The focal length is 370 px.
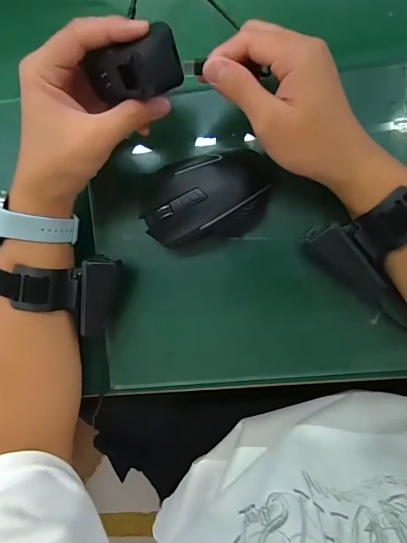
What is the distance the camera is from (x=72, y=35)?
233 millimetres

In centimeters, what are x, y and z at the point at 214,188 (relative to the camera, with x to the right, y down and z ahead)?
(1.0, -7.0, 31.0)

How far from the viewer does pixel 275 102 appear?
0.249m

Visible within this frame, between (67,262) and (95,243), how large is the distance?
0.047 metres

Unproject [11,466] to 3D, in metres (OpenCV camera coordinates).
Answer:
(-0.150, 0.153, 0.286)

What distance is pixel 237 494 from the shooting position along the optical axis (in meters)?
0.327

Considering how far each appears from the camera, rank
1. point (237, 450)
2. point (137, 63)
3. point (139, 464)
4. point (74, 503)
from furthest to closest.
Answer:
1. point (139, 464)
2. point (237, 450)
3. point (74, 503)
4. point (137, 63)

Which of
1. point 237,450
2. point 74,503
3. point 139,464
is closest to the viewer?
point 74,503

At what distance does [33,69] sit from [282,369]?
0.344m

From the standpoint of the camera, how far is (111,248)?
36.4cm

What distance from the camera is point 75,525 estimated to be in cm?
26.0

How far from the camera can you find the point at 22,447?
0.303m

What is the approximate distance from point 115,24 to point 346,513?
0.402 meters

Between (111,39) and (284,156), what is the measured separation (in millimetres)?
139

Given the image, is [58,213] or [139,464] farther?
[139,464]

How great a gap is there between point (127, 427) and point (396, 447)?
0.338 metres

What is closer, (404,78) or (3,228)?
(3,228)

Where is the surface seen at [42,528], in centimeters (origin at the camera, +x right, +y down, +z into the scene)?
(-10.9, 17.5, 24.8)

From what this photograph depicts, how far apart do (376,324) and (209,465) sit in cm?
24.4

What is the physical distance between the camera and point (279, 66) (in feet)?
0.803

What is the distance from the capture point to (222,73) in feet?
0.825

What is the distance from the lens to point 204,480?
16.06 inches
